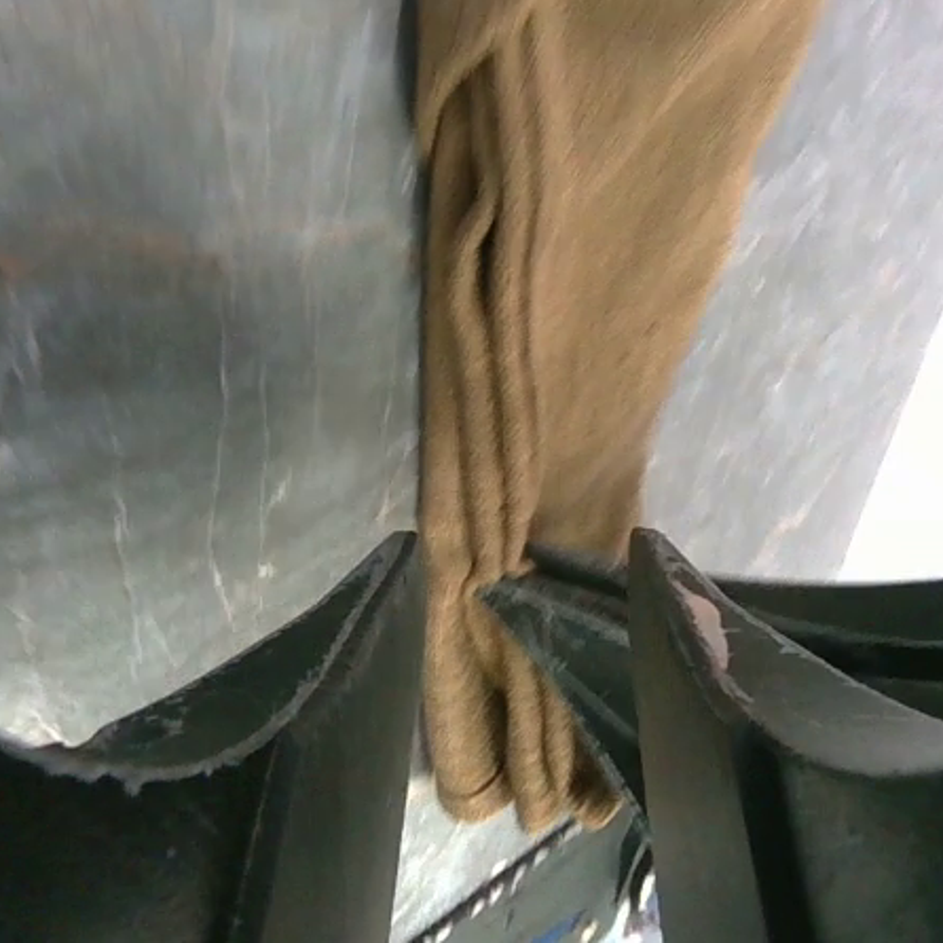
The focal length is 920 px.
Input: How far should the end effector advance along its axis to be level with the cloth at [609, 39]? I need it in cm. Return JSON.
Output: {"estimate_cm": 6.7}
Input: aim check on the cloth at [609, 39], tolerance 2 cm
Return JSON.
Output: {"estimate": false}
